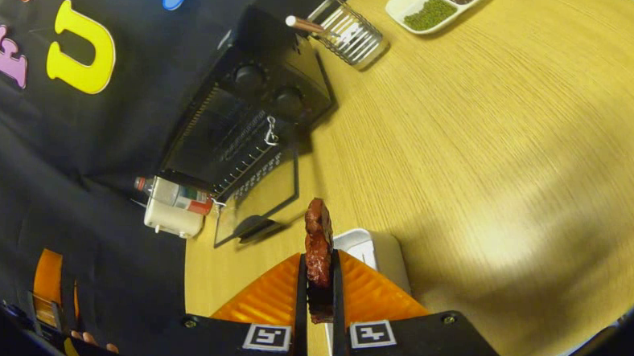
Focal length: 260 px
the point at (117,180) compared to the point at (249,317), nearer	the point at (249,317)
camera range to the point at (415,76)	11 inches
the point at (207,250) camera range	24 inches
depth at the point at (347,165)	13 inches
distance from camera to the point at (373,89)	13 inches
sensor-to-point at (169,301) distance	37 inches
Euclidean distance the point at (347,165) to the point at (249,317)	10 inches
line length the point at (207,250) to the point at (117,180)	24 inches
